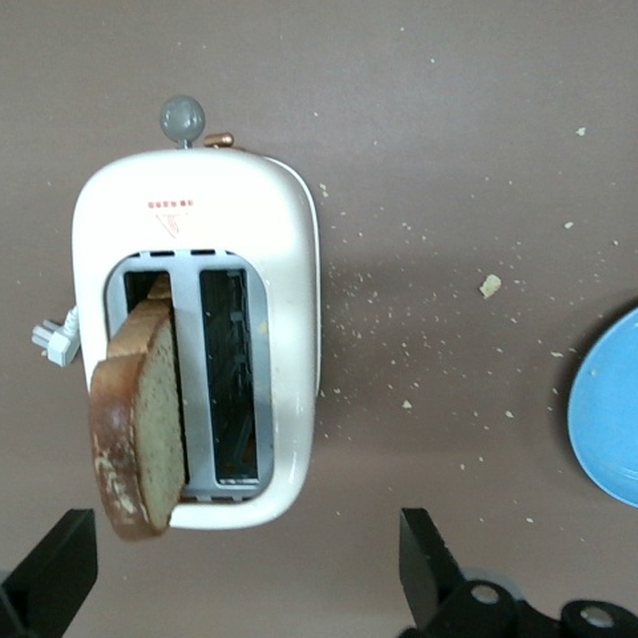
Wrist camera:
Is the toaster less or more of a hazard to an arm working on the right side of the view than to one on the left? less
Which side of centre would the plate at [637, 395] appear on in a copy of this photo wrongly mirrored left-to-right twice, right or left? right
With pixel x increasing to the right, is the image centre's x minus the toaster's x-coordinate negative or positive? positive
